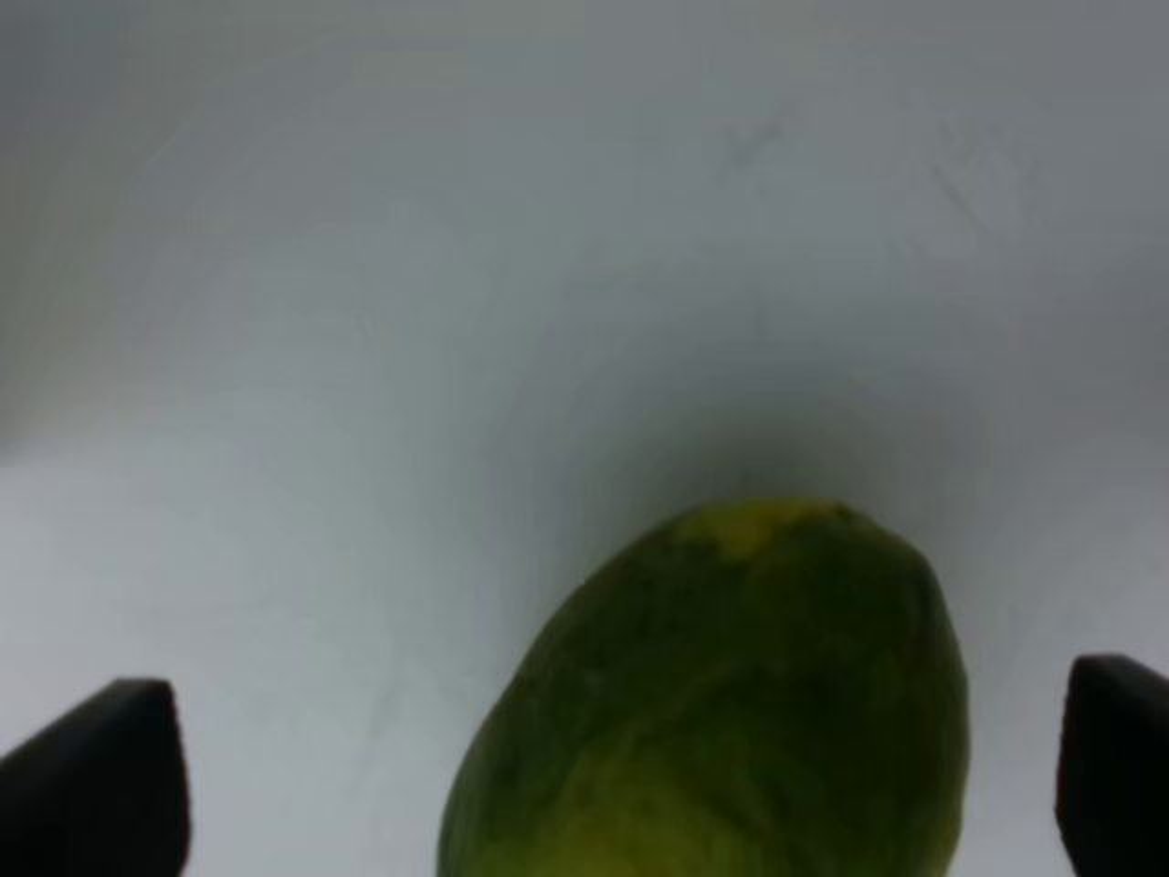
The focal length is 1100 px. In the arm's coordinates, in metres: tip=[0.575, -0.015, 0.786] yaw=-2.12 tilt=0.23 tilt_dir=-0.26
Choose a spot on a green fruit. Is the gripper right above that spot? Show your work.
Green fruit: pixel (740, 704)
Where the gripper would land: (629, 659)
Error right in the picture ≈ 0.015 m
Error up in the picture ≈ -0.003 m
Picture right, in the arm's axes = (cos(yaw), sin(yaw)) = (cos(-2.12), sin(-2.12)) = (-0.522, -0.853)
Picture up, in the arm's axes = (-sin(yaw), cos(yaw)) = (0.853, -0.522)
Move = error right × picture right + error up × picture up = 0.015 × (-0.522, -0.853) + (-0.003) × (0.853, -0.522) = (-0.010, -0.011) m
New position = tip + move = (0.575, -0.015) + (-0.010, -0.011) = (0.565, -0.026) m
Distance to move = √((-0.010)² + (-0.011)²) = 0.015 m
Lined up (within 0.02 m)? 0.015 < 0.02, so yes
